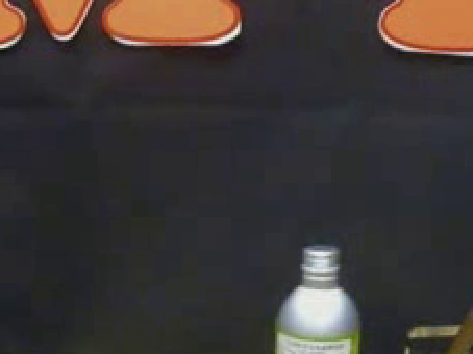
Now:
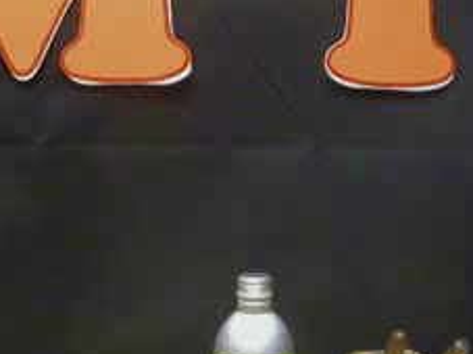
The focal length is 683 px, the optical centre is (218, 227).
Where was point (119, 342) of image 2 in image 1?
[167, 314]
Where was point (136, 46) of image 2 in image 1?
[183, 6]
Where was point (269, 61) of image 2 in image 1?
[322, 23]
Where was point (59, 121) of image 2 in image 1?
[101, 84]
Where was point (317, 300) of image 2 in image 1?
[367, 272]
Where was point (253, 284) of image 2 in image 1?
[319, 257]
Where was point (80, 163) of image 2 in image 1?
[123, 128]
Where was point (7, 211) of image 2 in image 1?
[46, 178]
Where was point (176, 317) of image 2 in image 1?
[223, 288]
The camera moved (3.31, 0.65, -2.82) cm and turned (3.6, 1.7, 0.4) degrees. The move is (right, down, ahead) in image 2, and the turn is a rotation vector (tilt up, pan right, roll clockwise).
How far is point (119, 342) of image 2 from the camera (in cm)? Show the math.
In image 1: (167, 314)
Lens distortion: too large to triangulate
Depth by eye ~ 83.2 cm
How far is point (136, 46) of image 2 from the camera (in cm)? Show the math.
In image 1: (183, 6)
Lens distortion: too large to triangulate
Depth by eye ~ 77.4 cm
